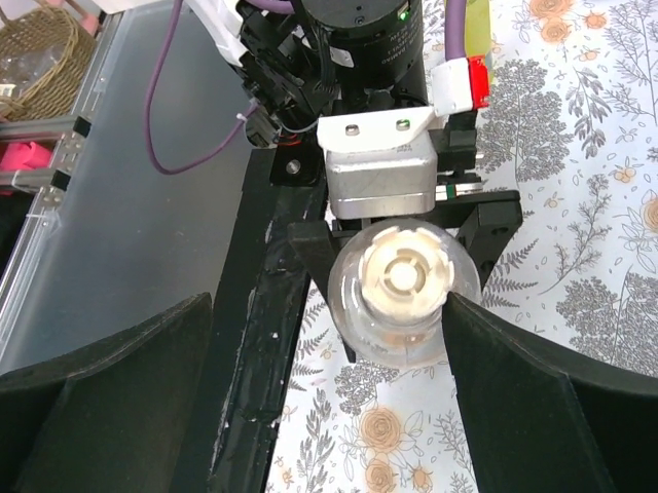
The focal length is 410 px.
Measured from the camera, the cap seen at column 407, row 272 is 13.3 cm away.
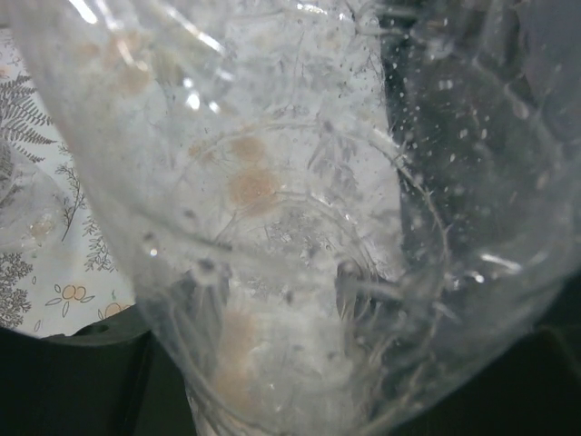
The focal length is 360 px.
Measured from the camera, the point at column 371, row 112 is 29.8 cm away.
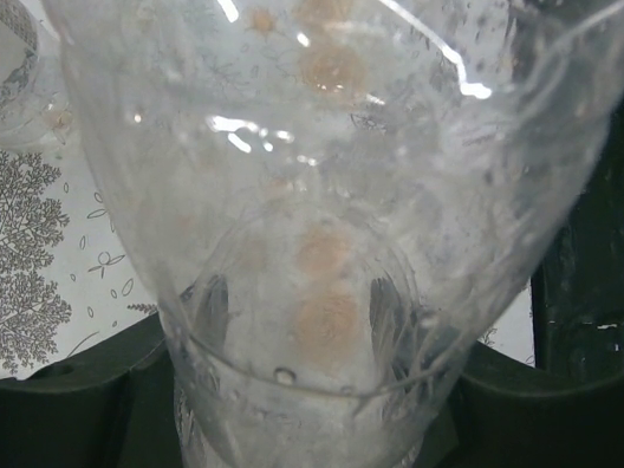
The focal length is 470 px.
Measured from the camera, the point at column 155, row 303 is 24.7 cm away.
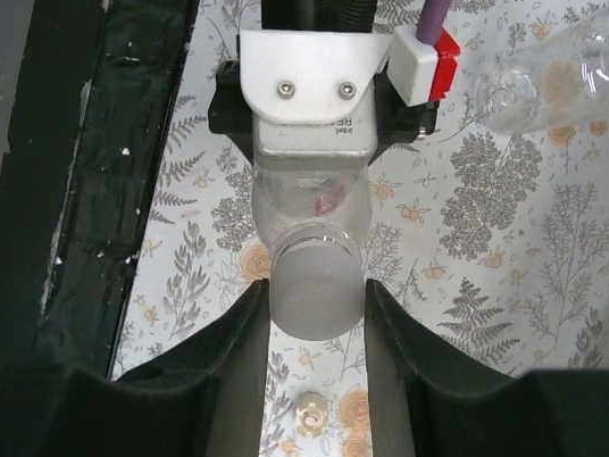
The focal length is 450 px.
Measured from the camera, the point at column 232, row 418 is 8.2 cm away.
